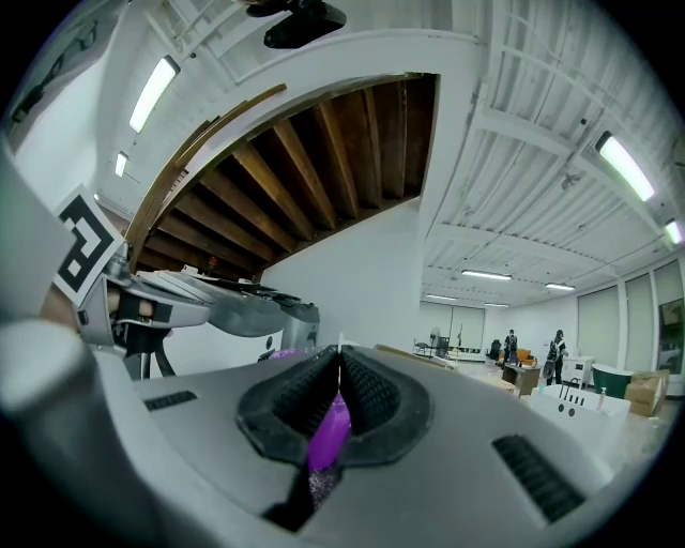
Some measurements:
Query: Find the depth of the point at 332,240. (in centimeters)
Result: That's 174.6 centimeters.
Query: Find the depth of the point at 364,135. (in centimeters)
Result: That's 91.5 centimeters.
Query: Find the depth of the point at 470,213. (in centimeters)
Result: That's 177.5 centimeters.
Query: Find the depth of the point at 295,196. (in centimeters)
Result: That's 127.7 centimeters.
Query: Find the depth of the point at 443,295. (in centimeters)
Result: That's 388.7 centimeters.
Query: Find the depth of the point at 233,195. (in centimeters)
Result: That's 97.9 centimeters.
